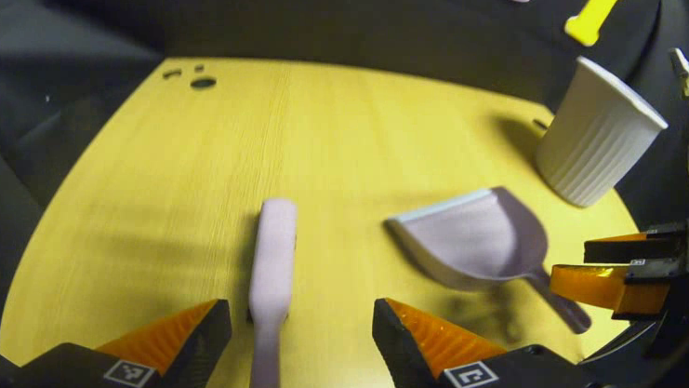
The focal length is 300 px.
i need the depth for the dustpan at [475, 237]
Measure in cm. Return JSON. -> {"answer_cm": 33.3}
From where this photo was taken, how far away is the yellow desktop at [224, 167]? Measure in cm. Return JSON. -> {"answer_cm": 34.0}
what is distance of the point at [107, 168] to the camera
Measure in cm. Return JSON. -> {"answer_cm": 29.3}
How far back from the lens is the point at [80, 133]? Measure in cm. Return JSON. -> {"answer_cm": 37.2}
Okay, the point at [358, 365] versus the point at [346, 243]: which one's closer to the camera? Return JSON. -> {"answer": "point at [358, 365]"}
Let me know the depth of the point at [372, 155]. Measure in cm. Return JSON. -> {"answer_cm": 40.8}
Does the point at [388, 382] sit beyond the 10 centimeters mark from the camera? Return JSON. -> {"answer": true}
